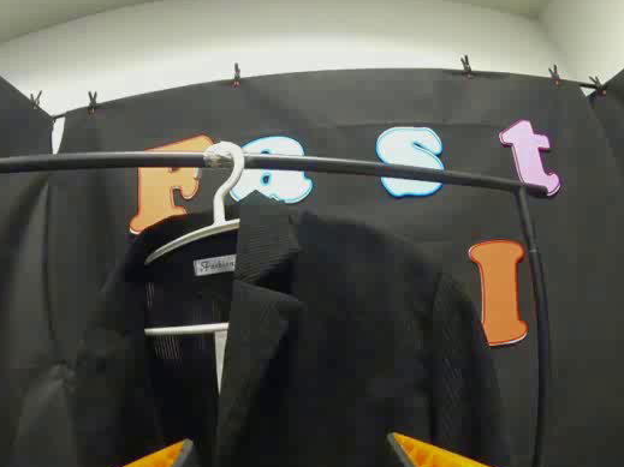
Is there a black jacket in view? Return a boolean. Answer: true
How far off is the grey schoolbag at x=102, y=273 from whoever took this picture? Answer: I don't see a grey schoolbag.
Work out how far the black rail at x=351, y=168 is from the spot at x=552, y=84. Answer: about 1250 mm
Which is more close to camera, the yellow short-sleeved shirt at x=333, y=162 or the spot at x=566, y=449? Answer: I don't see any yellow short-sleeved shirt in this image.
